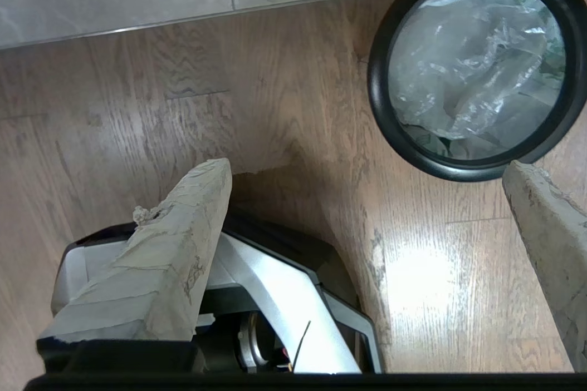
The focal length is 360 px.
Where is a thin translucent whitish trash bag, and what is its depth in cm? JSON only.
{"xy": [478, 55], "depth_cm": 33.9}
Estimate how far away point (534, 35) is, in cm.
32.9
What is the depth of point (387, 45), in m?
0.33
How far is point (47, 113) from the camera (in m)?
0.73
